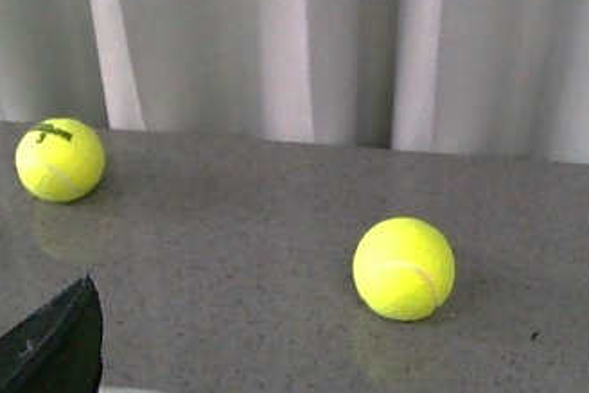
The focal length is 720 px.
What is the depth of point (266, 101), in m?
0.685
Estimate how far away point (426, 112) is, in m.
0.655
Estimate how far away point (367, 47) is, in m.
0.661
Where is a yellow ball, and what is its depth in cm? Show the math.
Position in the image: (403, 261)
Opposite edges: (404, 218), (404, 320)
Size in pixels = 320 - 218 = 102 px
Actual size ≈ 6.6 cm
Distance = focal length × actual size / size in pixels = 720 × 6.6 / 102 = 46.6 cm
